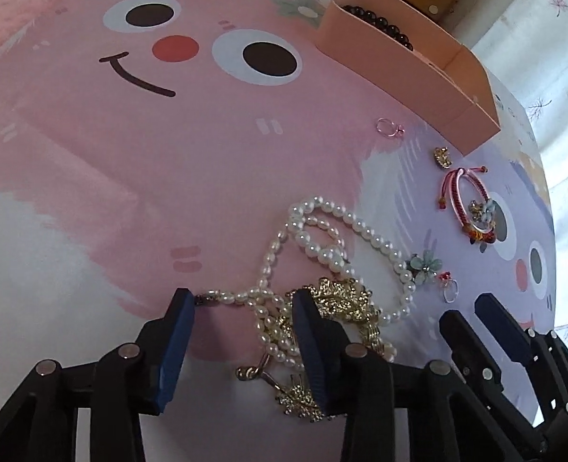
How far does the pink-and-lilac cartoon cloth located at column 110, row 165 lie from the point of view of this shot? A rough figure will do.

13 cm.

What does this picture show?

Black gripper fingers are poised over a pile of beaded and gold-coloured jewellery, with a few smaller trinkets and an open box nearby.

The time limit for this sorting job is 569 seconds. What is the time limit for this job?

569 seconds

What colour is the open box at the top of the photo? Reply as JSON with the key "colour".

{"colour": "pink"}

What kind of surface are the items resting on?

They are resting on a soft-looking pink and lilac surface printed with cartoon faces.

